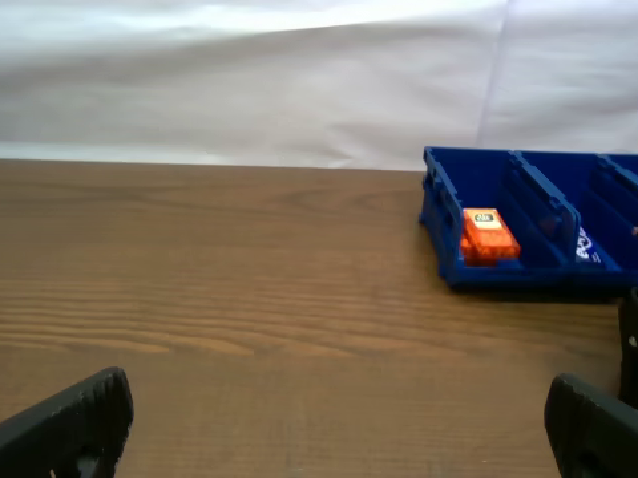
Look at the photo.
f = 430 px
Q1. What's the depth to the spot at pixel (233,373)? (Unit: centimetres) Number only.
A1. 30.1

Q2. What's the camera's distance to the spot at pixel (601,178)? (Unit: centimetres) Number only.
A2. 44.3

Q3. Compare the depth of the spot at pixel (507,219) and the spot at pixel (326,303). Which is farther?
A3. spot at pixel (507,219)

Q4. From the camera, how far is the spot at pixel (501,333)? (Unit: centimetres) Number only.
A4. 33.8

